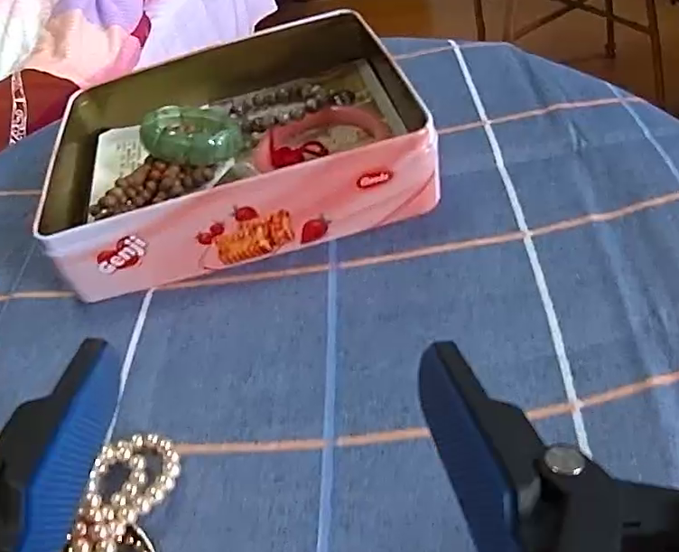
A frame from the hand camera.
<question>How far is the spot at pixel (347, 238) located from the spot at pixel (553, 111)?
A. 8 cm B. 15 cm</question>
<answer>B.</answer>
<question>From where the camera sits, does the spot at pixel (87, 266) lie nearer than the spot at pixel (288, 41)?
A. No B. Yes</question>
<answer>B.</answer>
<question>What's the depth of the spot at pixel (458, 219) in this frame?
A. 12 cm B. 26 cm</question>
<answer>B.</answer>
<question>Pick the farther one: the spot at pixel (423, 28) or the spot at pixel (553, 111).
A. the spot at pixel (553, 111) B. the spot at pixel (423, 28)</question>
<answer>B.</answer>
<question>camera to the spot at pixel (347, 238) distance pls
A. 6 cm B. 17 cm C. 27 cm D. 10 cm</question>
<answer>C.</answer>
